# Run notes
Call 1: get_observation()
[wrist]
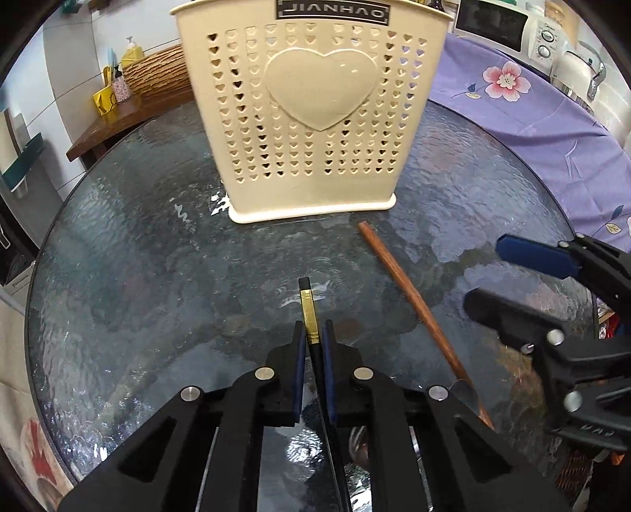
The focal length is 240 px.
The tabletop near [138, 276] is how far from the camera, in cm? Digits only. 15.0
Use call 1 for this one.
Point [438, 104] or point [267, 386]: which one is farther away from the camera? point [438, 104]
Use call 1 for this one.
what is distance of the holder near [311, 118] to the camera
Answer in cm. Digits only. 11.4
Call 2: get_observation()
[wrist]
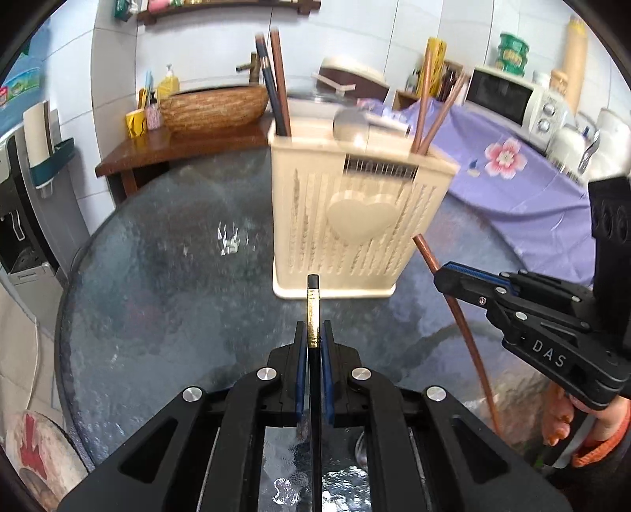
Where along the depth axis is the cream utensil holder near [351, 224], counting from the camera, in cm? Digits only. 18.3
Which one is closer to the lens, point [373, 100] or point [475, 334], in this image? point [475, 334]
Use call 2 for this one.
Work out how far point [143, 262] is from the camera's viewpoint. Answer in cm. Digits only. 25.1
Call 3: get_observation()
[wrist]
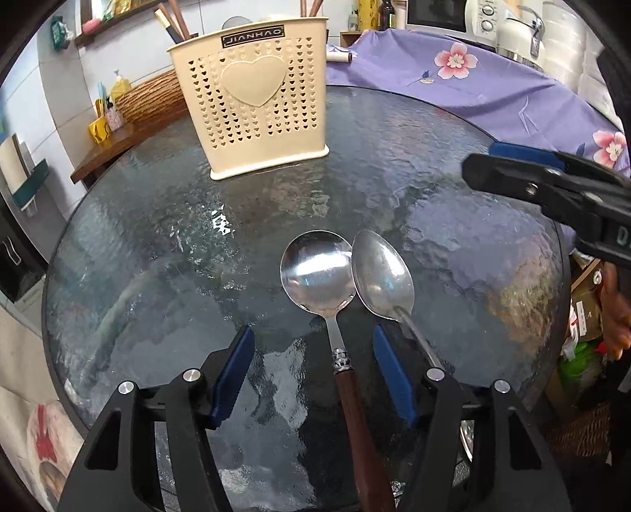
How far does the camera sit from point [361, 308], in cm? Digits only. 13.9
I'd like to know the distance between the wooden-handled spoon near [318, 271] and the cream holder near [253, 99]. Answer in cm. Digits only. 17.1
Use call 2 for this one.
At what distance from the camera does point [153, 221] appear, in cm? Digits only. 31.1
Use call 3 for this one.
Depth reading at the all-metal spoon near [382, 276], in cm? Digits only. 13.5
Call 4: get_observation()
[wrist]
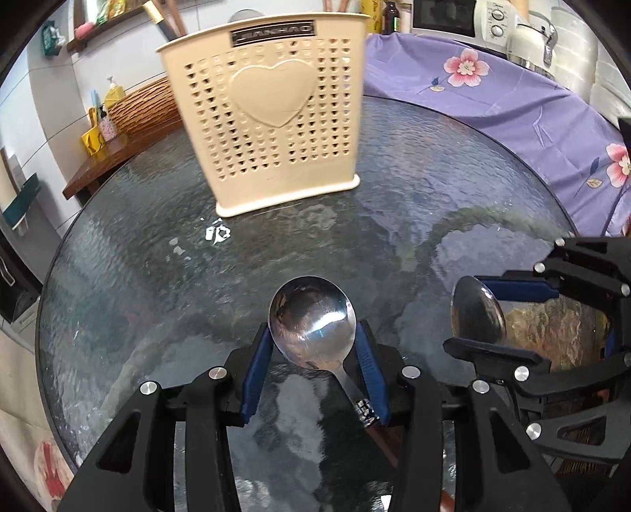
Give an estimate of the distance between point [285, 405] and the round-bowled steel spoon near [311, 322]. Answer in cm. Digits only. 4.7
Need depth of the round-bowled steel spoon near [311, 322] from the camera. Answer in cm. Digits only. 11.4
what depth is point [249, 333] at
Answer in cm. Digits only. 13.6
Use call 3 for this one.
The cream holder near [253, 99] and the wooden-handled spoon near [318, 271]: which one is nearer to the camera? wooden-handled spoon
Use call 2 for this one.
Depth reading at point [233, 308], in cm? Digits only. 22.8
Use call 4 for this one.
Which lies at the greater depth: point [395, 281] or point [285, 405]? point [395, 281]
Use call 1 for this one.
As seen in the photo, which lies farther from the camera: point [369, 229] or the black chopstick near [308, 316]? point [369, 229]
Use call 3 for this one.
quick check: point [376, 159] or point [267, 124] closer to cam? point [267, 124]
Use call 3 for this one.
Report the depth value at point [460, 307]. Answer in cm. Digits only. 13.3
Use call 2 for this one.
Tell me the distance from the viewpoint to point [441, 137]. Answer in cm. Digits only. 75.6
